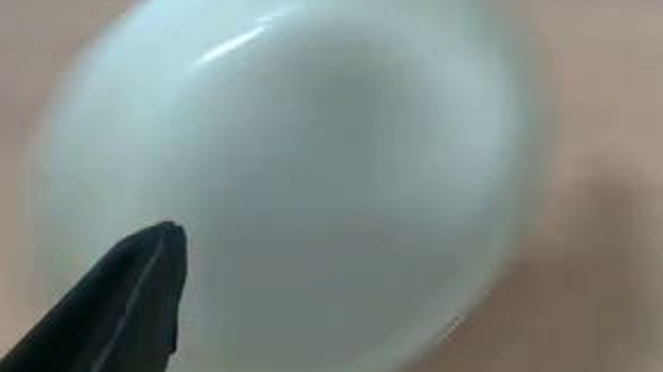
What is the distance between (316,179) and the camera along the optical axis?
246 mm

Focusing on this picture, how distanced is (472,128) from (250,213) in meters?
0.076

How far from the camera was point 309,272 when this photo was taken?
8.95 inches

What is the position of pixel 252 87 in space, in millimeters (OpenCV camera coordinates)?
(-27, -34, 274)

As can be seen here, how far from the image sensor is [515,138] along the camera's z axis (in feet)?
0.765

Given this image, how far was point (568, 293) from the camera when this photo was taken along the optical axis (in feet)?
0.660

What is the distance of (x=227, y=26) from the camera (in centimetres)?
28.4

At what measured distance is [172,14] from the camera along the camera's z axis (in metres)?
0.279

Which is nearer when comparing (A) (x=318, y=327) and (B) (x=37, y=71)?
(A) (x=318, y=327)

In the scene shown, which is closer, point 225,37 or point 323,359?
point 323,359

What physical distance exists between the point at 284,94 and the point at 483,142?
74mm

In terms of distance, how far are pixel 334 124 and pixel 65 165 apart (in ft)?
0.317

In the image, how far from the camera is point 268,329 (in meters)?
0.221

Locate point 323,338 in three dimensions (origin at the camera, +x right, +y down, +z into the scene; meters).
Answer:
(-0.002, 0.044, 0.214)

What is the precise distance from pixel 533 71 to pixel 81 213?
6.25 inches

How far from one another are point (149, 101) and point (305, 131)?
6.1 centimetres

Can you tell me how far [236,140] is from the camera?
0.263 m

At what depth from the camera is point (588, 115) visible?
0.231 metres

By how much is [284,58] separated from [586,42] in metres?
0.106

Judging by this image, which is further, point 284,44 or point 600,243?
point 284,44

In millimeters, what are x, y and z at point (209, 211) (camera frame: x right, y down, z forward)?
(-39, 9, 250)
